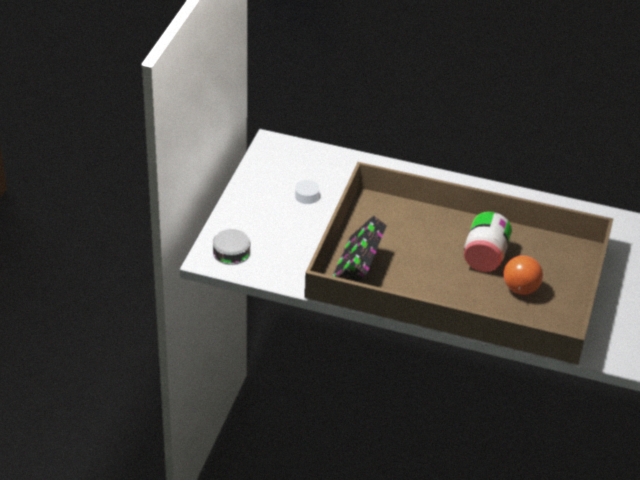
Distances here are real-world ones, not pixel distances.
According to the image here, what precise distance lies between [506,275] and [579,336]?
0.24m

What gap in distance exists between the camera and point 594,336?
3018 mm

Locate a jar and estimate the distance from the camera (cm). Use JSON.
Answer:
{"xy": [487, 241], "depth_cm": 309.7}

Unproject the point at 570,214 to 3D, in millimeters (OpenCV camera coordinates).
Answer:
(566, -58, 3210)

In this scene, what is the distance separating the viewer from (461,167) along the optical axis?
489.3cm

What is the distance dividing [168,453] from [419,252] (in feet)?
2.85

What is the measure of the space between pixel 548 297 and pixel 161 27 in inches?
109.33

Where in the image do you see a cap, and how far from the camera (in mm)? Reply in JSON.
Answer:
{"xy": [307, 192], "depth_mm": 3292}

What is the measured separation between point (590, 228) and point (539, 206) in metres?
0.12

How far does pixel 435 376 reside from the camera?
416.6 cm

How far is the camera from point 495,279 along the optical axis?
313.3 centimetres

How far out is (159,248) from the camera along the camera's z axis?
3.09m

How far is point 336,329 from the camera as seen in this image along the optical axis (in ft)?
14.09

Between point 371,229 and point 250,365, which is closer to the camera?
point 371,229

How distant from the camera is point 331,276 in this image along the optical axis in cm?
301.7

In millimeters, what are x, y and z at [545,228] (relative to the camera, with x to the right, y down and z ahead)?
(517, -26, 3258)

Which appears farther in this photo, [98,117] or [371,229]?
[98,117]

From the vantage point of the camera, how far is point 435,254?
318.7cm

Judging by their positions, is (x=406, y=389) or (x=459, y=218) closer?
(x=459, y=218)
